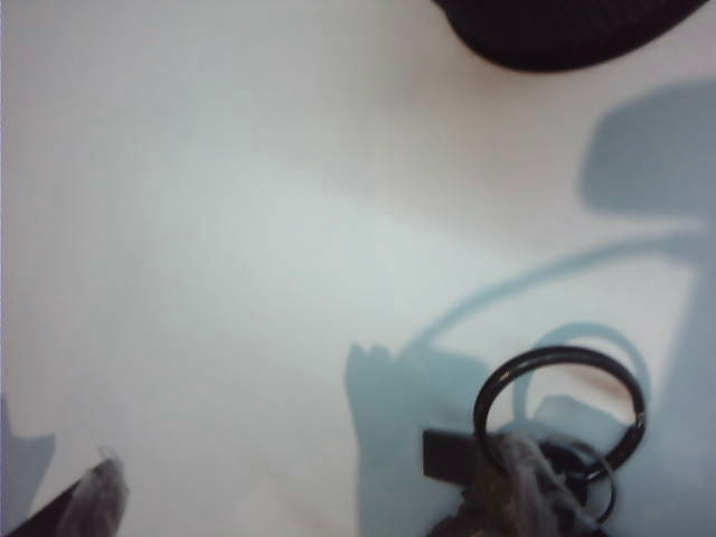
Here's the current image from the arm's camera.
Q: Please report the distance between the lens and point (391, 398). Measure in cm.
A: 15.6
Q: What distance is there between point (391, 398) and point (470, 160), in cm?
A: 7.5
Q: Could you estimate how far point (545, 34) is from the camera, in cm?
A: 12.4
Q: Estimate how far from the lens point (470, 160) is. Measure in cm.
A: 14.5
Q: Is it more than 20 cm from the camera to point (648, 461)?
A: No.
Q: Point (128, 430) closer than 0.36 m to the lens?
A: Yes.
